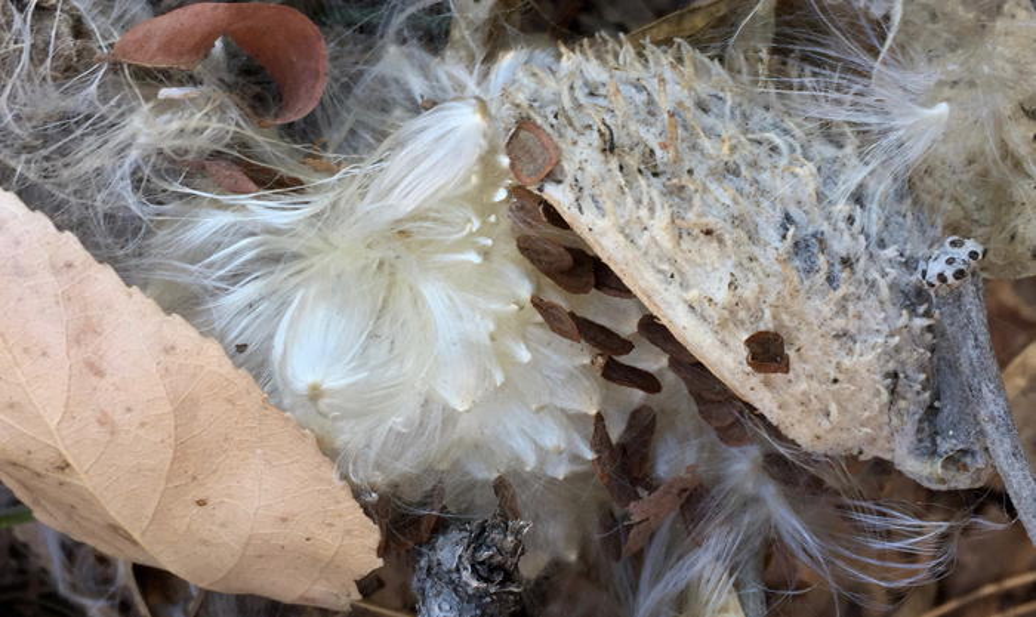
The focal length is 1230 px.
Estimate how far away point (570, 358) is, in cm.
15.7
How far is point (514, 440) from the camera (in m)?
0.161
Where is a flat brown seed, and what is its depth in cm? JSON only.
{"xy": [532, 153], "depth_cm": 14.0}
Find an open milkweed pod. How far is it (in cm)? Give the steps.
Position in the image: (755, 247)
Edges: (564, 56), (986, 474)
Size in pixels = √((986 - 564)² + (474 - 56)²) = 594 px
Real size ≈ 6.8 cm
Distance = focal length × real size / size in pixels = 1230 × 6.8 / 594 = 14.1 cm
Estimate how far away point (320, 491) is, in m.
0.142
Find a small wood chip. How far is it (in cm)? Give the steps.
Position in the image: (659, 508)
Edges: (626, 554), (693, 466)
Size in pixels = √((693 - 626)² + (554 - 466)²) = 111 px
Real size ≈ 1.5 cm
Distance = focal length × real size / size in pixels = 1230 × 1.5 / 111 = 16.6 cm
